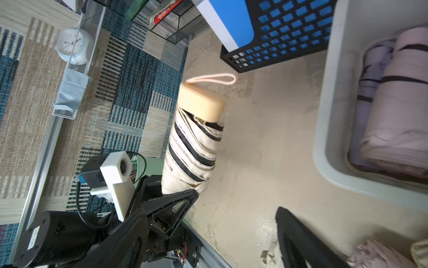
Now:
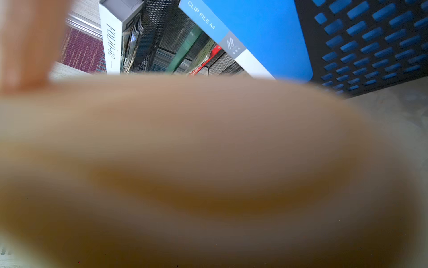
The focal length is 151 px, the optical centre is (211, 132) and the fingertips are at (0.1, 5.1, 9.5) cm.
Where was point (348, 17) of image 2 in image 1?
[273, 2]
